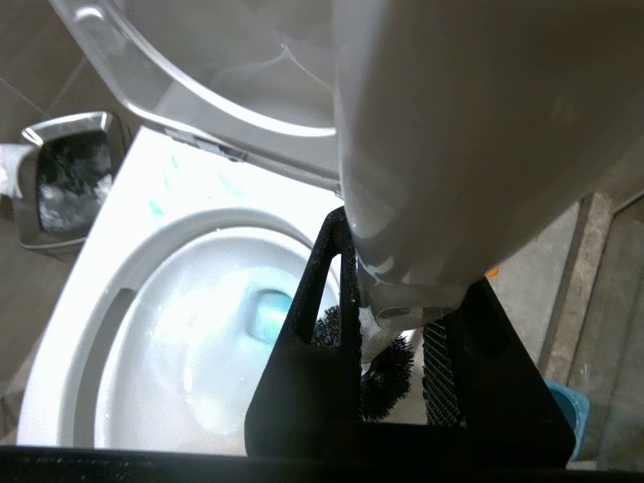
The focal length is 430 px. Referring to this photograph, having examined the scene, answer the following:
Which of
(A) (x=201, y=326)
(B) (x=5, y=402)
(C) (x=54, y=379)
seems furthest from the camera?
(B) (x=5, y=402)

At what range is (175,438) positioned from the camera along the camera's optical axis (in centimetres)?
57.1

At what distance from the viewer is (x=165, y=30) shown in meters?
0.358

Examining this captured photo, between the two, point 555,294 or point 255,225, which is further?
point 555,294

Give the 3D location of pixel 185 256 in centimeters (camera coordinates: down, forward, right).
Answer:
(1.9, 58.8, -18.2)

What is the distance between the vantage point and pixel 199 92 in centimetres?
40.3

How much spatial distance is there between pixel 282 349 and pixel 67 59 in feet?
2.876

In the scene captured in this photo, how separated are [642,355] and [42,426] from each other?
3.115ft

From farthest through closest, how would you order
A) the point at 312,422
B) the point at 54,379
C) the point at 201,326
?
the point at 201,326 → the point at 54,379 → the point at 312,422

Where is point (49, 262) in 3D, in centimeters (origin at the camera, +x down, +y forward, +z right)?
(4.2, 89.7, -54.9)

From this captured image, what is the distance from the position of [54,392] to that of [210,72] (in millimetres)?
377

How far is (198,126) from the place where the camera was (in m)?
0.491

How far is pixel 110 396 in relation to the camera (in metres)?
0.538

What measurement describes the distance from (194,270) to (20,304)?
19.77 inches

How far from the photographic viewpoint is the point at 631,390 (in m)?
0.766

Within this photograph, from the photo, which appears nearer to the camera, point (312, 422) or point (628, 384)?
point (312, 422)

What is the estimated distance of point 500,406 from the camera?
0.232 feet

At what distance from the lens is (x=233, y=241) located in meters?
0.590

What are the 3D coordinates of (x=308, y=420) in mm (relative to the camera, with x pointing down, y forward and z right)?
(29, 69, -2)

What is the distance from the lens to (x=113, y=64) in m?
0.435

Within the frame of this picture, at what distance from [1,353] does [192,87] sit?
2.586 ft

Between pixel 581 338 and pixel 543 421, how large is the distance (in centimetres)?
85.3
